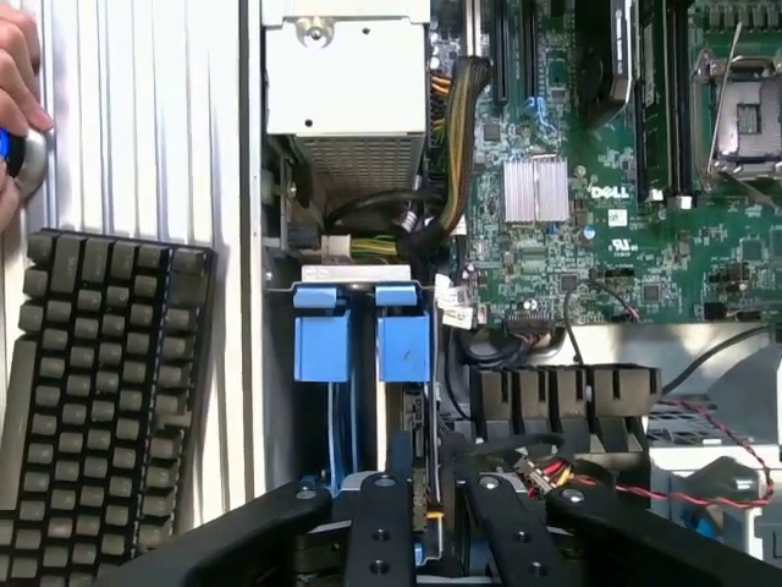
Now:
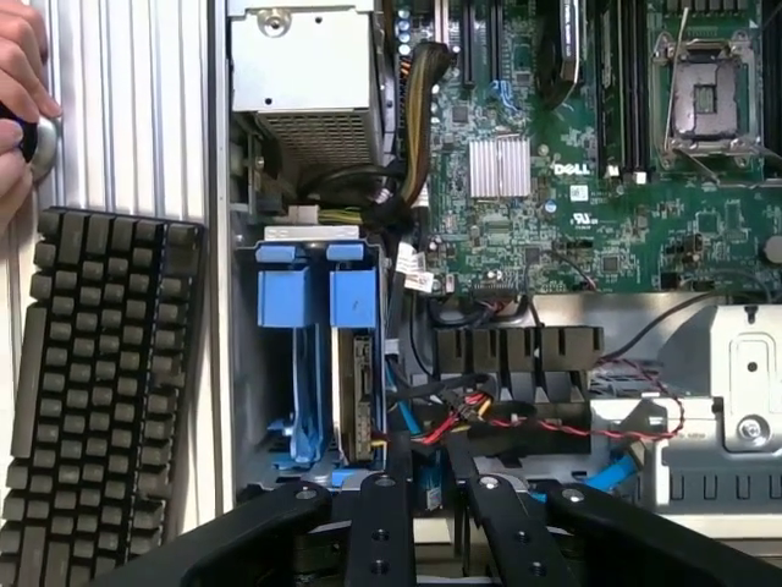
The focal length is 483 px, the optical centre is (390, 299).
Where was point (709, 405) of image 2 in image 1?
[776, 453]
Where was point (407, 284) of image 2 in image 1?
[445, 320]
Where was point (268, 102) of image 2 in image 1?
[308, 124]
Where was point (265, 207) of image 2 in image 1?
[298, 240]
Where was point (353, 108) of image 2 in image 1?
[407, 132]
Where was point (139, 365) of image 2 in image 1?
[141, 404]
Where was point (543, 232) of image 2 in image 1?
[580, 260]
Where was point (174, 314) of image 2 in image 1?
[180, 349]
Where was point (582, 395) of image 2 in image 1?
[639, 443]
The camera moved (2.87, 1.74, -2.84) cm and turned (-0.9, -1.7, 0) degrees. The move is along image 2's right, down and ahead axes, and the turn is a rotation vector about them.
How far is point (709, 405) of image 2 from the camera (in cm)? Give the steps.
Match in image 1: (776, 453)
Lens distortion: small
Corrected for the turn = (776, 453) rotated by (0.9, 1.7, 0) degrees = (798, 448)
Disparity in x = 798 - 709 = 89 px
Pixels from centre = 798 - 390 = 408 px
Depth = (focal length * move right - pixels from centre * move ahead) / disparity = (483 * 2.87 - 408 * (-2.84)) / 89 = (1386.21 - (-1158.72)) / 89 = 2544.93 / 89 = 28.6 cm
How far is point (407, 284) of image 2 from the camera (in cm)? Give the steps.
Match in image 1: (445, 320)
Lens distortion: small
Corrected for the turn = (445, 320) rotated by (0.9, 1.7, 0) degrees = (460, 312)
Disparity in x = 460 - 407 = 53 px
Pixels from centre = 460 - 390 = 70 px
Depth = (focal length * move right - pixels from centre * move ahead) / disparity = (483 * 2.87 - 70 * (-2.84)) / 53 = (1386.21 - (-198.8)) / 53 = 1585.01 / 53 = 29.9 cm
